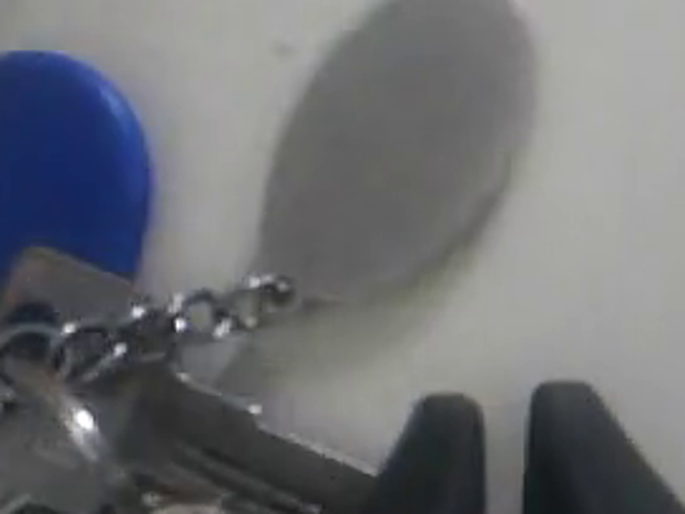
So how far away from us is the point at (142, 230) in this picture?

0.15 meters

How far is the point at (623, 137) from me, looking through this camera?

0.13 meters

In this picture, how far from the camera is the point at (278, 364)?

0.14 meters

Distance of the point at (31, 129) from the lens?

0.15 meters

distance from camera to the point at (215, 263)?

0.15 meters

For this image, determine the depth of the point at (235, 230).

0.15 meters

